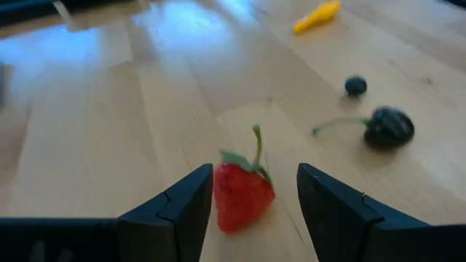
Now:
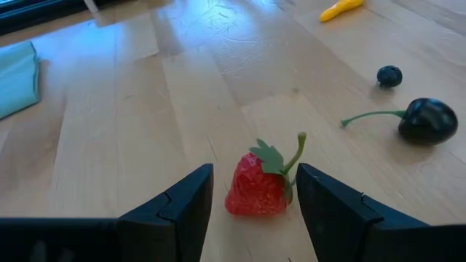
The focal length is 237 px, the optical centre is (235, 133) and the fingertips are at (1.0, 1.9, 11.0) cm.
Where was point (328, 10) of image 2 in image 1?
[300, 24]
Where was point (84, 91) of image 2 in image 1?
[52, 98]
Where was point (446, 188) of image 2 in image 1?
[407, 191]
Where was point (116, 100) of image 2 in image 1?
[86, 108]
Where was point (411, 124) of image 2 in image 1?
[374, 132]
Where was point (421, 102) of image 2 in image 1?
[383, 111]
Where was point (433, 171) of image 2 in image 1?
[396, 174]
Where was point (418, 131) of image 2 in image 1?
[381, 138]
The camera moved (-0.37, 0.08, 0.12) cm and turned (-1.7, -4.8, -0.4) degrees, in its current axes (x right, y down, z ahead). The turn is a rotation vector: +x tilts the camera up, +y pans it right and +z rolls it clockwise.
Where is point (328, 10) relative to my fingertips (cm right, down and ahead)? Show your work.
In image 1: (300, 24)
Lens distortion: small
Corrected for the turn = (300, 24) rotated by (1.7, 4.8, 0.4) degrees = (324, 13)
Parallax in x = 324 − 328 = -4 px, too small to triangulate
Depth by eye ≈ 23.1 cm
Right of the camera ≈ 9.2 cm
Down from the camera ≈ -12.1 cm
Offset = (right, down, depth) − fingertips = (9.2, -12.1, 23.1) − (1.0, 1.9, 11.0) = (8.2, -14.0, 12.1) cm
Is that point where the fingertips would close? no
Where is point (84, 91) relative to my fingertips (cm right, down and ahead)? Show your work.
In image 1: (52, 98)
Lens distortion: small
Corrected for the turn = (52, 98) rotated by (1.7, 4.8, 0.4) degrees = (81, 92)
Parallax in x = 81 − 84 = -3 px, too small to triangulate
Depth by eye ≈ 22.3 cm
Right of the camera ≈ -14.4 cm
Down from the camera ≈ -4.0 cm
Offset = (right, down, depth) − fingertips = (-14.4, -4.0, 22.3) − (1.0, 1.9, 11.0) = (-15.4, -5.9, 11.3) cm
Is that point where the fingertips would close? no
